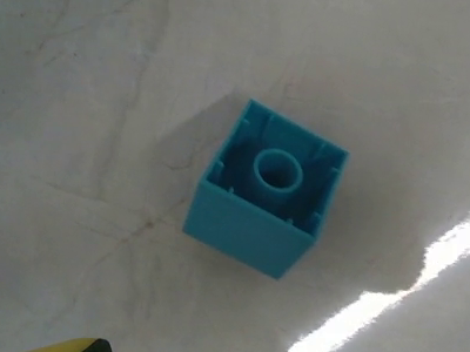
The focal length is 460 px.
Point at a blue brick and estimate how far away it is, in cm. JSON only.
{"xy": [263, 196], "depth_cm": 11.8}
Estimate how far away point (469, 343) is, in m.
0.15
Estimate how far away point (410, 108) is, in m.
0.14
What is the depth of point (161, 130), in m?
0.14
